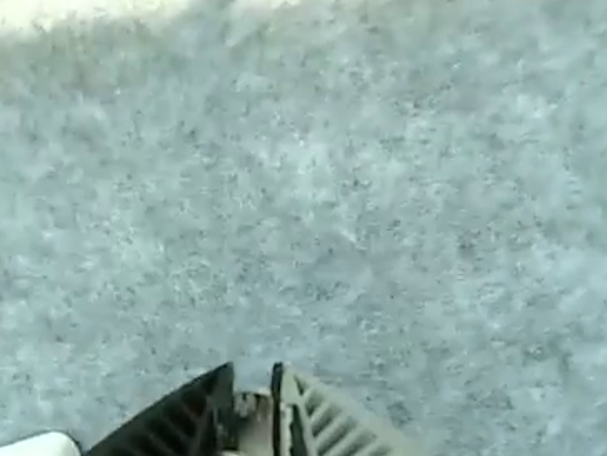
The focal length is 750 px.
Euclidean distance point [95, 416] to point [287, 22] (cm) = 8.7
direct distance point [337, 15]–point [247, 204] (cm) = 3.7
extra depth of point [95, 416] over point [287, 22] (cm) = 2.1
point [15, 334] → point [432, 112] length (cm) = 9.1
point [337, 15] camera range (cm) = 13.2
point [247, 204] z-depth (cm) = 14.1
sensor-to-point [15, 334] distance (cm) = 14.7
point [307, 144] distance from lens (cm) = 13.8
